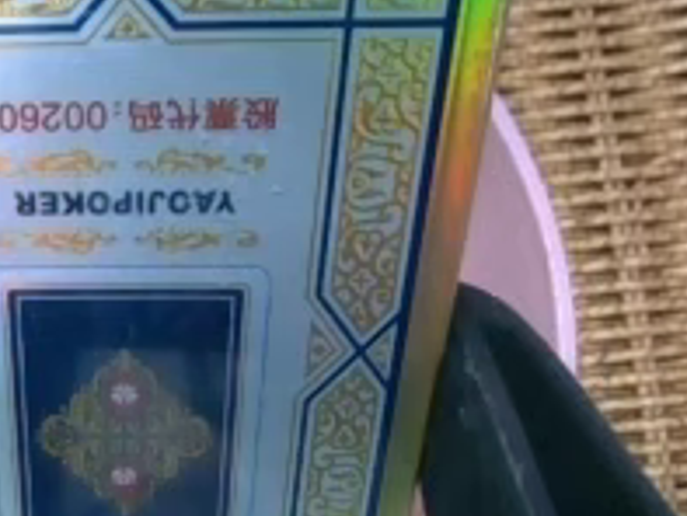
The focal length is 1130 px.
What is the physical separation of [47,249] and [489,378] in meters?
0.041

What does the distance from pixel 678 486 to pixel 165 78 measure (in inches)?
7.99

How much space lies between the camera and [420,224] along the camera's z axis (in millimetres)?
103

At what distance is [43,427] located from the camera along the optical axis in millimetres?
106

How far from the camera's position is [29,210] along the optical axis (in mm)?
95

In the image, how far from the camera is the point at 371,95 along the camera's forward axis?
0.096m

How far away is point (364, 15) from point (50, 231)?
31 mm

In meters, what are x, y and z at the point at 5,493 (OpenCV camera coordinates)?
(-0.033, 0.024, 0.109)

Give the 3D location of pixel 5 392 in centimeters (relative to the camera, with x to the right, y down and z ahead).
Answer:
(-3.2, 1.3, 10.3)

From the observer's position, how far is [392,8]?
0.304 ft

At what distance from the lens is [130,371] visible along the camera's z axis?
10.5 centimetres

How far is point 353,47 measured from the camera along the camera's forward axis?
94 millimetres

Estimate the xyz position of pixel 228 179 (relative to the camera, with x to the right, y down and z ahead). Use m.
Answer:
(-0.010, -0.007, 0.097)

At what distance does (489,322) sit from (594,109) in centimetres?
17.7

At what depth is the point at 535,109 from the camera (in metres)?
0.280

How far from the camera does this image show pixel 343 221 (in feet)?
0.332
